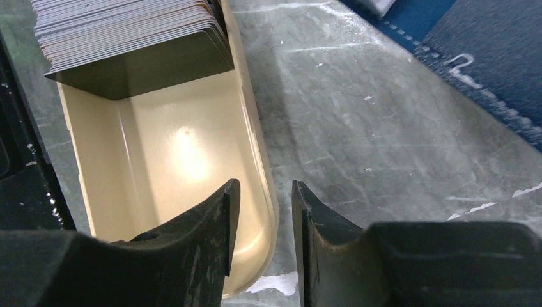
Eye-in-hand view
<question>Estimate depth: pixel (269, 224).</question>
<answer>0.177 meters</answer>
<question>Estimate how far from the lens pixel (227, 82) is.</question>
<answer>0.188 meters</answer>
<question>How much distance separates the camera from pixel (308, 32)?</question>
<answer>0.183 meters</answer>
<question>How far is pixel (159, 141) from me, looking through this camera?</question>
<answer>0.189 meters</answer>
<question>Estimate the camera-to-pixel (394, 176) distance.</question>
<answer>0.181 meters</answer>
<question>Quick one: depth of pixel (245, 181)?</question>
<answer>0.186 meters</answer>
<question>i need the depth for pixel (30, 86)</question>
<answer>0.200 meters</answer>
